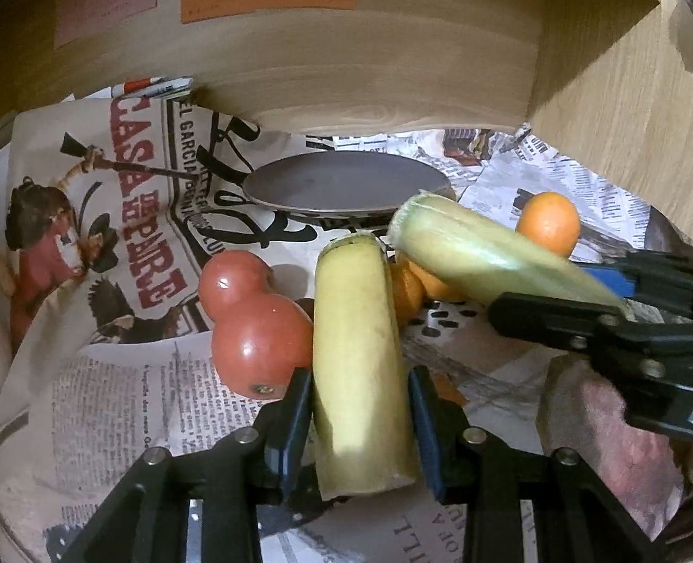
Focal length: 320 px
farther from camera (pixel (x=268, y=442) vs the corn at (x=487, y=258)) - The corn at (x=487, y=258)
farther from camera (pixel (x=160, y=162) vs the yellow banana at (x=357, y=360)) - Pixel (x=160, y=162)
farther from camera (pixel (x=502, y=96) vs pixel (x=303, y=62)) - Pixel (x=502, y=96)
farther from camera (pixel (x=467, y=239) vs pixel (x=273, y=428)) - Pixel (x=467, y=239)
